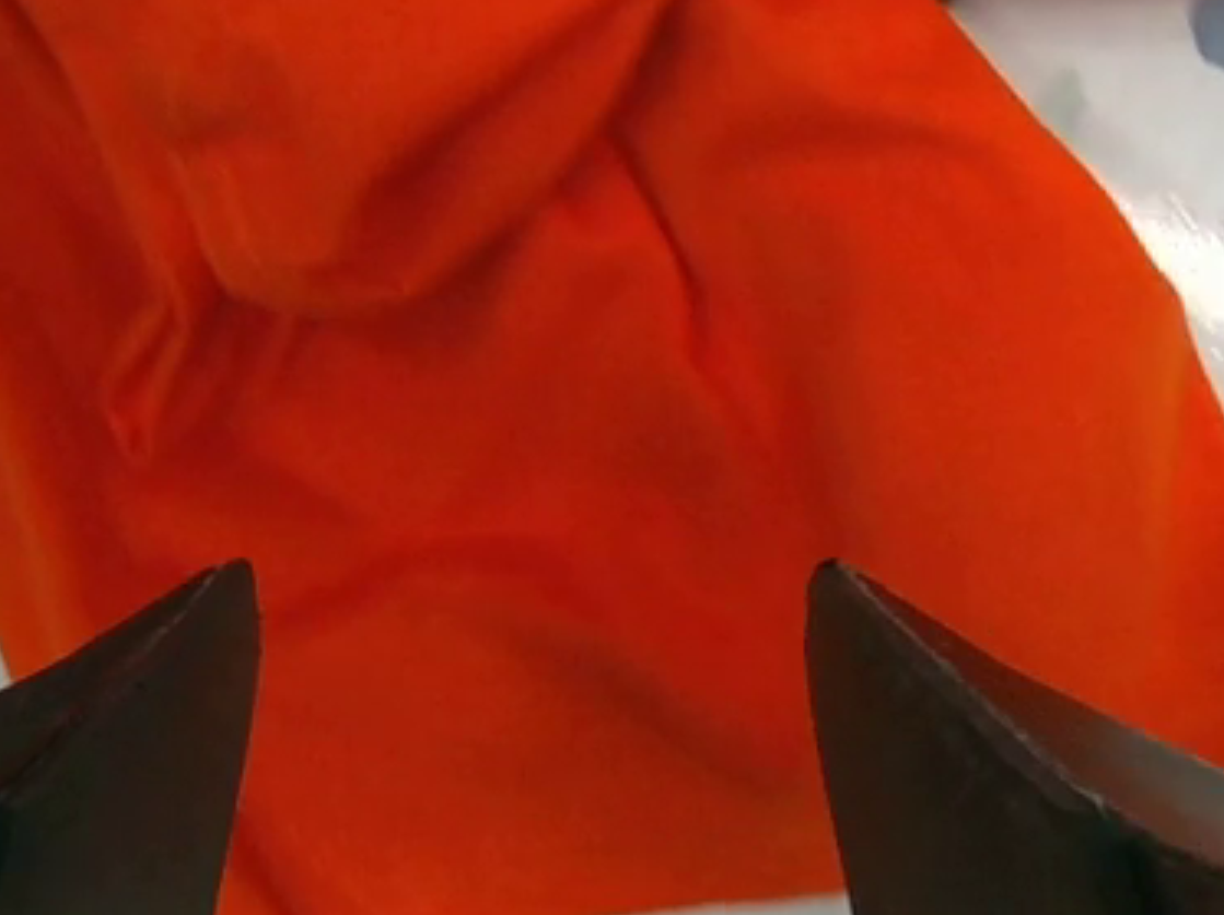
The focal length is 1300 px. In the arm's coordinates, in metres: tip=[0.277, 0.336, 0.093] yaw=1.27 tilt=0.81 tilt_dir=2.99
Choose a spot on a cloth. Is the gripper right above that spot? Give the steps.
Cloth: at (549, 300)
Where the gripper would land: (596, 520)
Gap right in the picture ≈ -0.007 m
Gap up in the picture ≈ 0.037 m
Picture right, in the arm's axes = (cos(yaw), sin(yaw)) = (cos(1.27), sin(1.27)) = (0.296, 0.955)
Picture up, in the arm's axes = (-sin(yaw), cos(yaw)) = (-0.955, 0.296)
Move = gap right × picture right + gap up × picture up = -0.007 × (0.296, 0.955) + 0.037 × (-0.955, 0.296) = (-0.037, 0.004) m
Target = tip + move = (0.277, 0.336) + (-0.037, 0.004) = (0.240, 0.340) m
Length of the move = √((-0.037)² + 0.004²) = 0.037 m
Lined up (within 0.02 m)? 0.037 ≥ 0.02, so no
